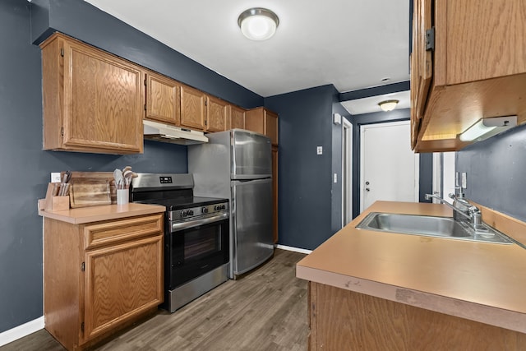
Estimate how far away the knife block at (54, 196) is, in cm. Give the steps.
Edge pixels: (56, 182), (56, 211)
Physical size ≈ 20.6 cm
Apparent size = 211 − 182 = 29 px
Focal length ≈ 240 px
Depth = focal length × physical size / apparent size = 240 × 20.6 / 29 = 170.5 cm
